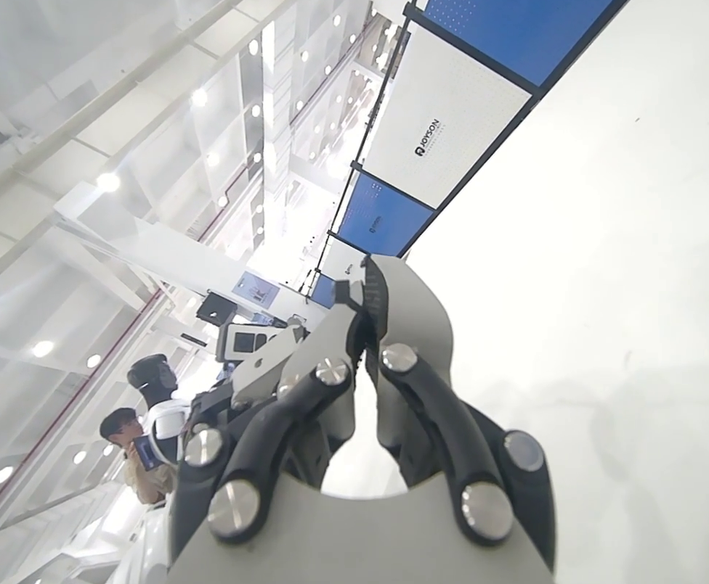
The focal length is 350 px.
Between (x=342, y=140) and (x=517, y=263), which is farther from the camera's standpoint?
(x=342, y=140)

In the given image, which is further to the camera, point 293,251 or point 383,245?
point 293,251

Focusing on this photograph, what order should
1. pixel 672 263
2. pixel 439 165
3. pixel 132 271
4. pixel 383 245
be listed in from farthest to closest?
1. pixel 132 271
2. pixel 383 245
3. pixel 439 165
4. pixel 672 263

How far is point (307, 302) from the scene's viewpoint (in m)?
5.405

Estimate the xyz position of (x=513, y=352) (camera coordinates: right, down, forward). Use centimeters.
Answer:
(11.3, 4.1, 22.4)

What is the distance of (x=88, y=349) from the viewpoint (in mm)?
6407

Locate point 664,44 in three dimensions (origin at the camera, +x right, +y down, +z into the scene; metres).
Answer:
(0.224, -0.179, 0.218)

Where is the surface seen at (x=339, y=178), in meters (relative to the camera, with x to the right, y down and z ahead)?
(-0.251, -2.529, 7.232)

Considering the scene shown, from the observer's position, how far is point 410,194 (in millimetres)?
2977

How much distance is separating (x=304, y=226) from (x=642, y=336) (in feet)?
23.781

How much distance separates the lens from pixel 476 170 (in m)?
2.526

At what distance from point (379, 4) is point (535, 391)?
9373mm

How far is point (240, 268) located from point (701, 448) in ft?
18.510

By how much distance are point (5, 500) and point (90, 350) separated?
251.7 centimetres

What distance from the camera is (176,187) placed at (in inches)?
244.72

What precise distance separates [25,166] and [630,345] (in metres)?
6.527

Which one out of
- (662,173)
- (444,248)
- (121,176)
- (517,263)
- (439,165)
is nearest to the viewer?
(662,173)

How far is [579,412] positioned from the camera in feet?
0.494

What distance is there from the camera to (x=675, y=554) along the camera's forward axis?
0.095 metres

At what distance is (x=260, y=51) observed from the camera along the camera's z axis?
6.204 metres

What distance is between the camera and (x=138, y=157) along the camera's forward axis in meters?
5.339

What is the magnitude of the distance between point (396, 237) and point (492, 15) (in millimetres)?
2026

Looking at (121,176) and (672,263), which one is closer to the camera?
(672,263)
